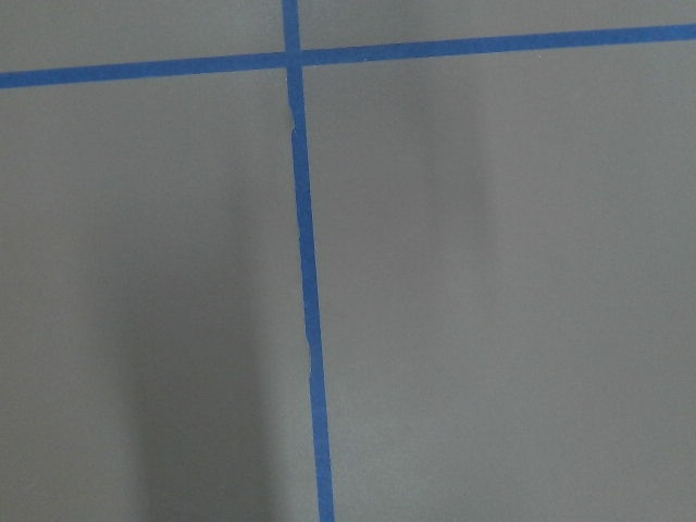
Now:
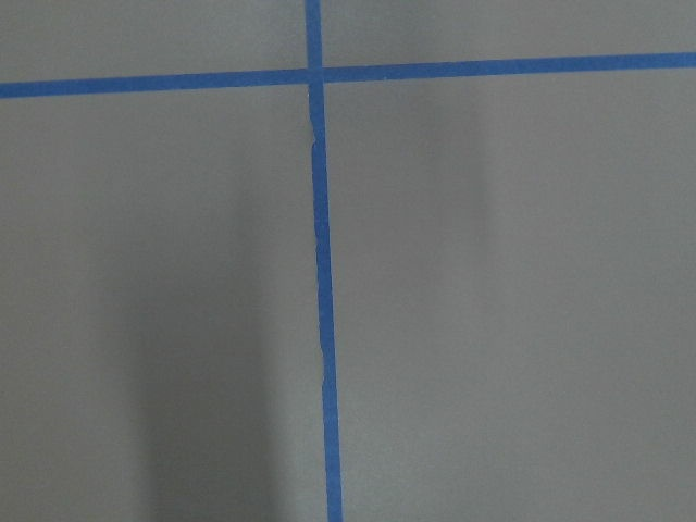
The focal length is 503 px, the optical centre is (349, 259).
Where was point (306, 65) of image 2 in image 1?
[283, 48]
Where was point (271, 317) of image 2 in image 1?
[255, 309]
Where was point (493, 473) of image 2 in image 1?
[486, 462]
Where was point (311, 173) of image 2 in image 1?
[292, 160]
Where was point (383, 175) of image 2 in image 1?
[366, 161]
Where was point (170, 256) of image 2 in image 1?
[149, 249]
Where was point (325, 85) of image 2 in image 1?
[304, 68]
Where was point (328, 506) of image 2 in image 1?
[319, 499]
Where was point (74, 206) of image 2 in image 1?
[48, 200]
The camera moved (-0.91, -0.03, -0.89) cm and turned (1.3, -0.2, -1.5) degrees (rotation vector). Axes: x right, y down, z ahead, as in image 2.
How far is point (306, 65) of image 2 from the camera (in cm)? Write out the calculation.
In image 1: (283, 48)
Lens distortion: small
Corrected for the turn = (283, 48) rotated by (-1.3, 0.2, 1.5) degrees = (291, 60)
Shift in x = 291 - 306 = -15 px
Pixels from centre = 291 - 349 = -58 px
Depth = (focal length * move right - pixels from centre * move ahead) / shift = (503 * (-0.91) - (-58) * (-0.89)) / (-15) = (-457.73 - 51.62) / (-15) = -509.35 / (-15) = 34.0 cm
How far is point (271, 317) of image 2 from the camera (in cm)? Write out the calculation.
In image 1: (255, 309)
Lens distortion: small
Corrected for the turn = (255, 309) rotated by (-1.3, 0.2, 1.5) degrees = (255, 318)
Shift in x = 255 - 271 = -16 px
Pixels from centre = 255 - 349 = -94 px
Depth = (focal length * move right - pixels from centre * move ahead) / shift = (503 * (-0.91) - (-94) * (-0.89)) / (-16) = (-457.73 - 83.66) / (-16) = -541.39 / (-16) = 33.8 cm
